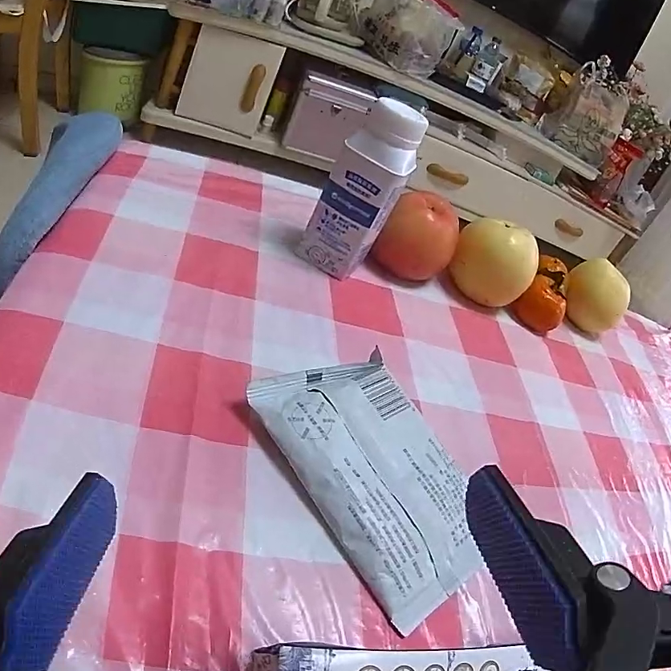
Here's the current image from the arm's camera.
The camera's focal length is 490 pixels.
please estimate depth for the red-and-white checked cloth
10.0 inches
Could you tell me whether the milk carton at (375, 165) would fit into a gap 3.3 inches wide?
Yep
Please report the distance between the lens and the milk carton at (375, 165).
12.2 inches
